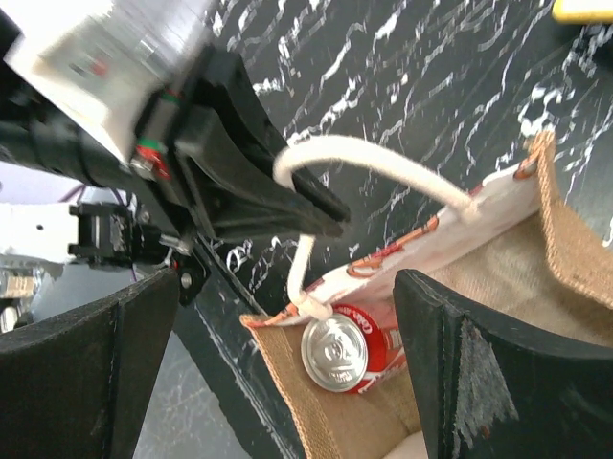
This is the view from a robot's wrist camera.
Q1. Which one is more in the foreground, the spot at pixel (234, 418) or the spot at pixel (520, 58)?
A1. The spot at pixel (520, 58)

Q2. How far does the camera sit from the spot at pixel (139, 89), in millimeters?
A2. 132mm

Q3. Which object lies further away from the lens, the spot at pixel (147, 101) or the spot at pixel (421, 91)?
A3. The spot at pixel (421, 91)

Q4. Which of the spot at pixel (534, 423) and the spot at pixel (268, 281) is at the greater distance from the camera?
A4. The spot at pixel (268, 281)

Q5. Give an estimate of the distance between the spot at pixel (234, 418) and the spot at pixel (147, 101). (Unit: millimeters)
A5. 424mm

